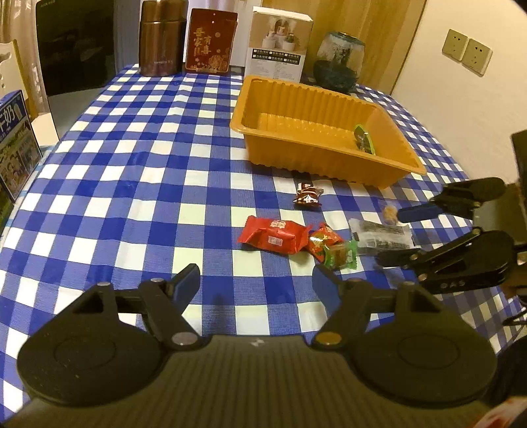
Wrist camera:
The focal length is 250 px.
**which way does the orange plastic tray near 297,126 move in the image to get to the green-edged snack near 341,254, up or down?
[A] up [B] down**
B

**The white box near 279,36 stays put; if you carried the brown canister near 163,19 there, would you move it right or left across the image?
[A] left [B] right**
B

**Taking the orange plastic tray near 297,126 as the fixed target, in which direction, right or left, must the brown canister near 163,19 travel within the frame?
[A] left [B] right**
B

